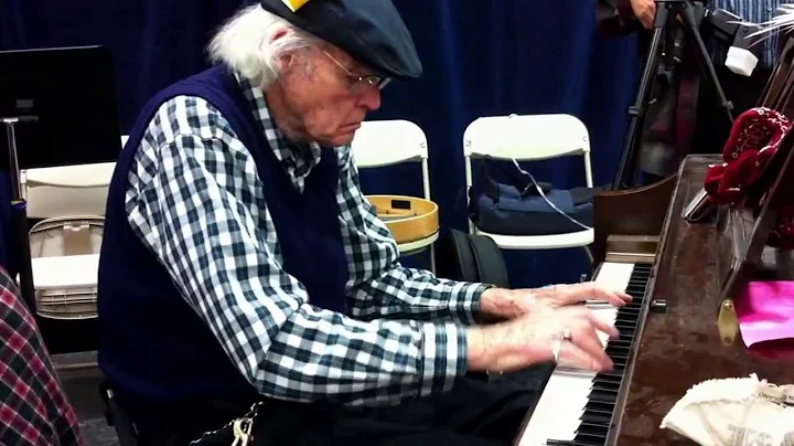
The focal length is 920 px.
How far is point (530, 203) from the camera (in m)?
2.840
